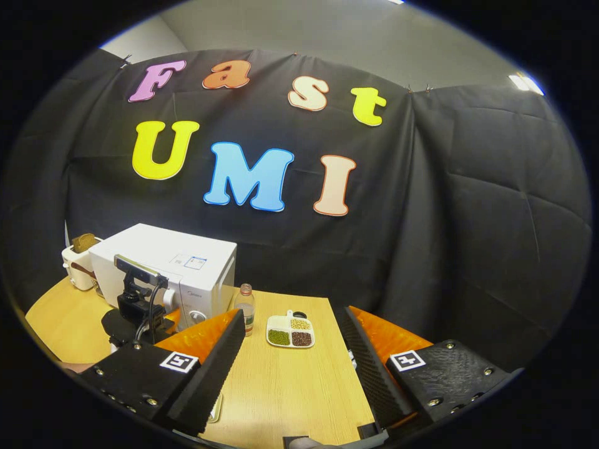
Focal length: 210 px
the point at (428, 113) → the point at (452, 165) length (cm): 40
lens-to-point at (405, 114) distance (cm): 83
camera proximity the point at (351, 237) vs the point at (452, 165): point at (452, 165)
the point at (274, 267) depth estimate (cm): 86
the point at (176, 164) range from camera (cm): 70
